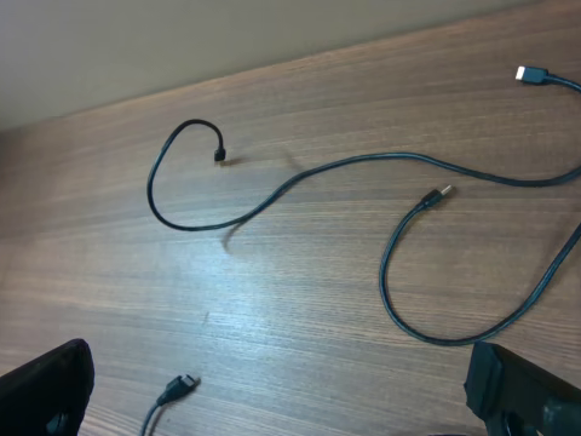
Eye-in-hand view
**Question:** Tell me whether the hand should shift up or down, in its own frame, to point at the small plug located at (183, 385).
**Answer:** down

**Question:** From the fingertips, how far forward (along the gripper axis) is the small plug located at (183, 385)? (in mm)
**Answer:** 253 mm

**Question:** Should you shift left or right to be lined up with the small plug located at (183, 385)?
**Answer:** left

